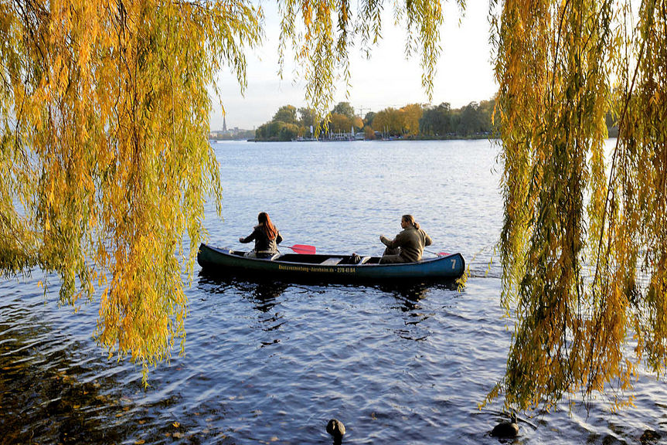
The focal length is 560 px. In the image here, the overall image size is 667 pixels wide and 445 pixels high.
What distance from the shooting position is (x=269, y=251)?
651 inches

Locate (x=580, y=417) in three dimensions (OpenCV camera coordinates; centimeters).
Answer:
(345, 273, 780)

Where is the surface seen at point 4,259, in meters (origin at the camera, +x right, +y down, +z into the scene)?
(-6.30, 0.71, 10.99)

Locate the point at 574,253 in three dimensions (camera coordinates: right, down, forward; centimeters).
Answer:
(170, 22, 391)

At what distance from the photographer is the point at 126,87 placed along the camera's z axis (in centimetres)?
466

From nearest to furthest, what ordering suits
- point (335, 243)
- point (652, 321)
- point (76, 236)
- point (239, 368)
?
point (652, 321) < point (76, 236) < point (239, 368) < point (335, 243)

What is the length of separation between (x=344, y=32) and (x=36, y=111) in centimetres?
279

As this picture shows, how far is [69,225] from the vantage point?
211 inches

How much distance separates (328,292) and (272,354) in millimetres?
4476

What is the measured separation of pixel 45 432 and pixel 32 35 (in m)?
5.42

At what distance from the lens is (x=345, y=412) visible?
8.28 meters

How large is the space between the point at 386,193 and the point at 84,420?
111 feet

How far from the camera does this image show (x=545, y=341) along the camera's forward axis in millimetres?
4077

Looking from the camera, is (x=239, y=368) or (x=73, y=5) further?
(x=239, y=368)

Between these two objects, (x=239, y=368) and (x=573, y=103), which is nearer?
(x=573, y=103)

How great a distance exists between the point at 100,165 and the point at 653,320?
15.7 ft

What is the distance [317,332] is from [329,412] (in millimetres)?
3629

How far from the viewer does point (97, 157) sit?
4902 mm

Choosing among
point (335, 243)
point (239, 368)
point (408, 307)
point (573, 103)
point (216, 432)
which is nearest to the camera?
point (573, 103)

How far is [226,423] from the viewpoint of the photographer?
8040 mm

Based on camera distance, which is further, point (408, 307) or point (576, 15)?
point (408, 307)

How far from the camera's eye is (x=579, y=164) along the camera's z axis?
151 inches

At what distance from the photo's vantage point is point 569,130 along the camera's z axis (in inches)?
150
